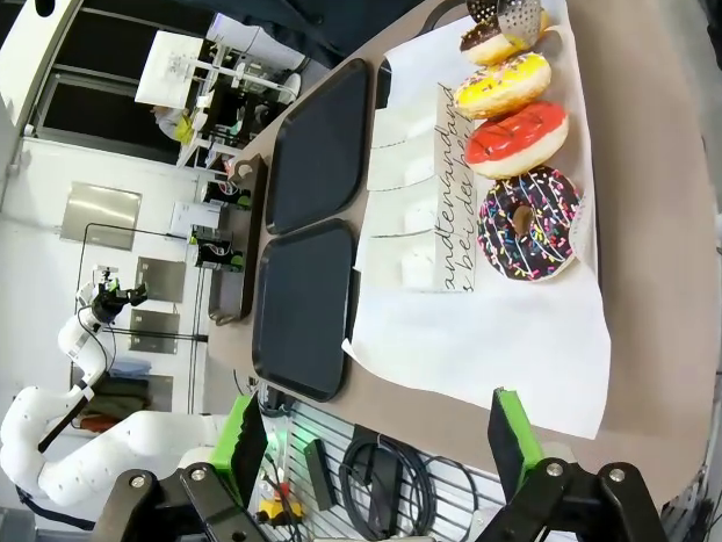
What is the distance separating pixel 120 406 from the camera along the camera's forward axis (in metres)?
2.87

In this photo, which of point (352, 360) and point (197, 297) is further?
point (197, 297)

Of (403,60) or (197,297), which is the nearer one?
(403,60)

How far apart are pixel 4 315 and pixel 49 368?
23.47 inches

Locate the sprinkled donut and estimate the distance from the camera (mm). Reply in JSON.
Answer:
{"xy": [527, 223], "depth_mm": 315}

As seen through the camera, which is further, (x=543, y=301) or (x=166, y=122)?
(x=166, y=122)

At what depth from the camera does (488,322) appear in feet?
1.18

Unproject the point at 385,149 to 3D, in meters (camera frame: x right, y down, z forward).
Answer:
(0.030, -0.149, 0.501)

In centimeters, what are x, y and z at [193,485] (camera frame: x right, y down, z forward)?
(-3.8, 4.9, 8.3)

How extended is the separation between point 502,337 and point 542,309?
0.05 meters

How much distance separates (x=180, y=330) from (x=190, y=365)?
0.29m

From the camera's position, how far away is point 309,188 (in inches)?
27.36

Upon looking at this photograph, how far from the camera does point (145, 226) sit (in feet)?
10.37

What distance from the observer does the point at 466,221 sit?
0.39 metres

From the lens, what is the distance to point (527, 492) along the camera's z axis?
0.08 metres

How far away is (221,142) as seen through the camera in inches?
99.40

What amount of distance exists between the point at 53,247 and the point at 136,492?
142.94 inches

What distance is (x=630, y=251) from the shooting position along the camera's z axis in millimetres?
269
